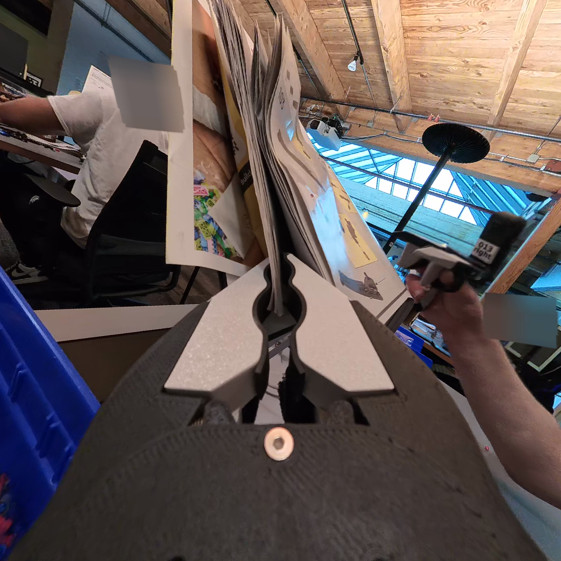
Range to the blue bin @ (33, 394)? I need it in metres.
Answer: Approximately 0.146 m
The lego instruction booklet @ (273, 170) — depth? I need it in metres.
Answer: Approximately 0.128 m
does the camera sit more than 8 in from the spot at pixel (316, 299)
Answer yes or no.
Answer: No
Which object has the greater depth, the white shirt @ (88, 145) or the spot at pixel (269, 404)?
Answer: The white shirt @ (88, 145)
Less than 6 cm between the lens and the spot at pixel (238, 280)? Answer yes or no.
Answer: No
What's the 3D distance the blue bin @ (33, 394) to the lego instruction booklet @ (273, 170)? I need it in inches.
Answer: Approximately 7.8 in
